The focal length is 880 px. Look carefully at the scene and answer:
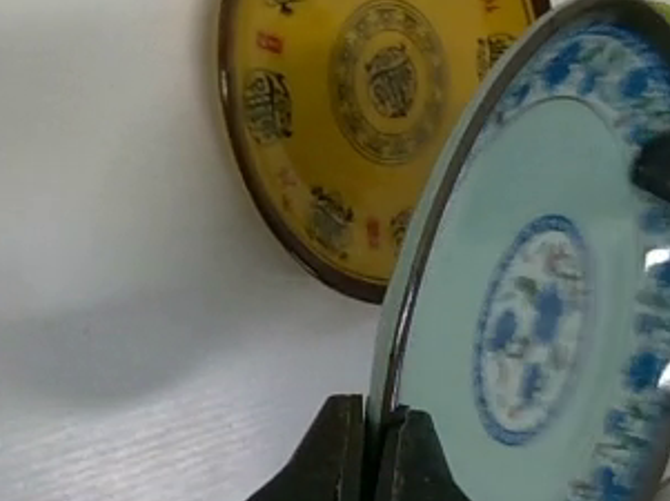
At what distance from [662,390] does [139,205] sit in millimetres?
153

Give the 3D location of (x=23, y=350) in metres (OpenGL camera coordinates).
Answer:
(-0.080, -0.026, -0.231)

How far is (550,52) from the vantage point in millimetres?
170

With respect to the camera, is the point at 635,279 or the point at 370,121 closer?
the point at 635,279

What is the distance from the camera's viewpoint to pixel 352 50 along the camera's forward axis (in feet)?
0.948

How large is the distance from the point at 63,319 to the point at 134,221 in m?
0.033

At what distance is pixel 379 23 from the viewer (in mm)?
295

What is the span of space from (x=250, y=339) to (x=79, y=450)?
0.061m

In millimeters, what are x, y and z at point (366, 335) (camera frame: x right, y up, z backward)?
(11, -30, -306)

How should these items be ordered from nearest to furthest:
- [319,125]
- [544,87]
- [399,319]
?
[399,319], [544,87], [319,125]

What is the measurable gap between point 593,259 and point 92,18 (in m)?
0.142

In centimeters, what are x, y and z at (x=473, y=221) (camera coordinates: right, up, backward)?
(2.7, 0.6, -17.2)

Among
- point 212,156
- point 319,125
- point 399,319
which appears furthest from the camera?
point 319,125

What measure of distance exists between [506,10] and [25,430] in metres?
0.220

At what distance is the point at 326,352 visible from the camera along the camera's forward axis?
295mm

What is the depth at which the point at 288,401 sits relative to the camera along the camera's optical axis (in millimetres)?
287

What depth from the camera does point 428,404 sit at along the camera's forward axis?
168 mm

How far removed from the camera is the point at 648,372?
9.08 inches

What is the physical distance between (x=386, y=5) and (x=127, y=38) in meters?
0.093

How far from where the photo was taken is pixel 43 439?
236 millimetres

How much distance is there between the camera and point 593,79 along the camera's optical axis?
0.190 m

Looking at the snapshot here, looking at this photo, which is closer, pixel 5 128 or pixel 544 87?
pixel 544 87

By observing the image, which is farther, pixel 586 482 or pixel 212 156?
pixel 212 156
